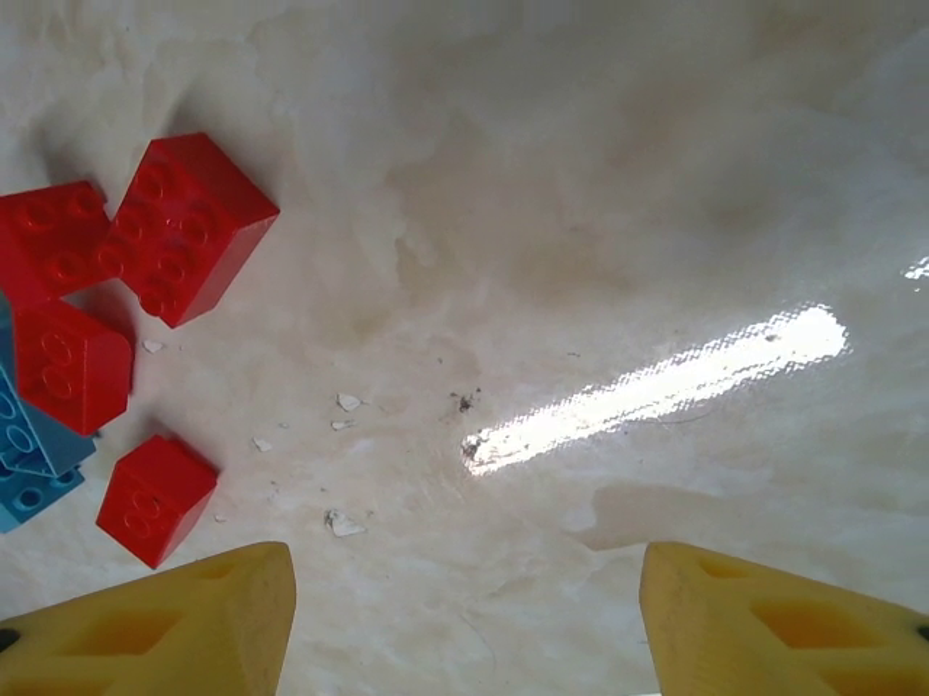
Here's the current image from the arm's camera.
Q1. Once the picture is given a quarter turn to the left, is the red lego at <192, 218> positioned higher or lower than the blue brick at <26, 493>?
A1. higher

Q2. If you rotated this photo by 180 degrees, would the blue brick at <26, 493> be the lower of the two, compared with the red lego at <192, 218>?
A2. no

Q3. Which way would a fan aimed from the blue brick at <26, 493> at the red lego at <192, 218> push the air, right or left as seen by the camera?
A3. right

